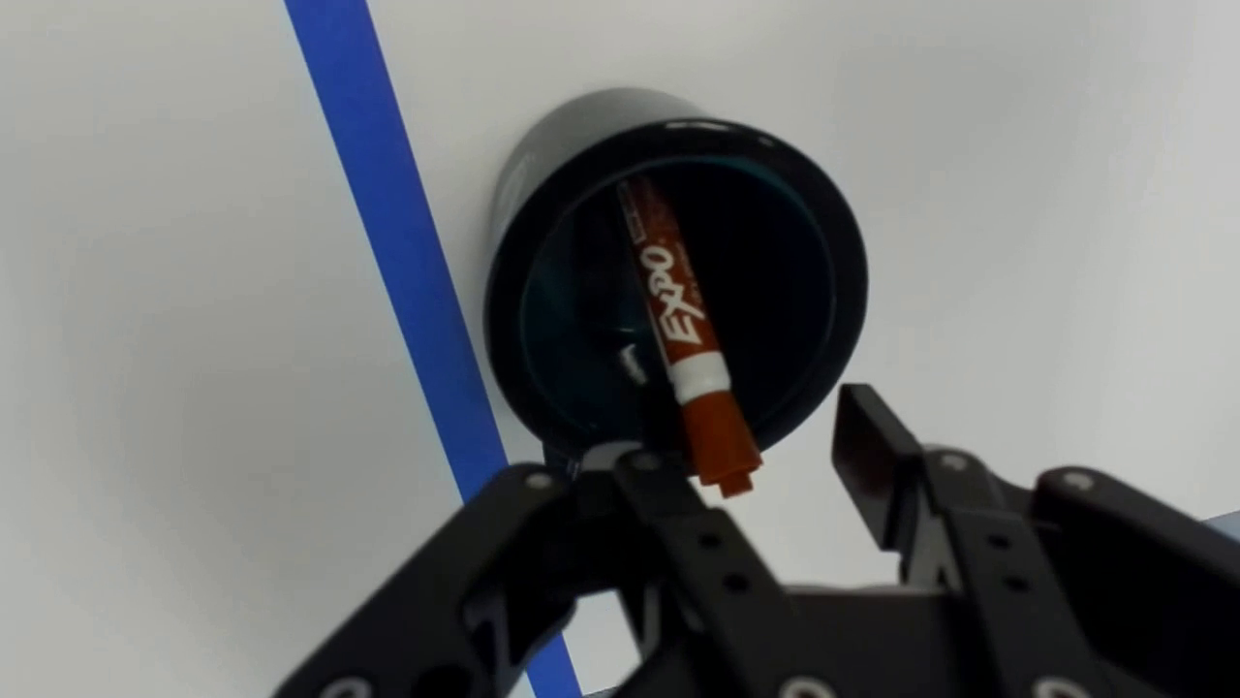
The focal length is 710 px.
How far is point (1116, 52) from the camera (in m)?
0.27
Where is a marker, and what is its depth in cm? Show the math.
Location: (673, 291)
Opposite edges: (659, 345), (712, 326)
Apparent size = √((712 - 659)² + (345 - 326)²) = 56 px
Real size ≈ 1.6 cm
Distance from the camera = focal length · real size / apparent size = 710 · 1.6 / 56 = 20.3 cm
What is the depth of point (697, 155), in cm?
17.1
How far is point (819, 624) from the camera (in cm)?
8.9
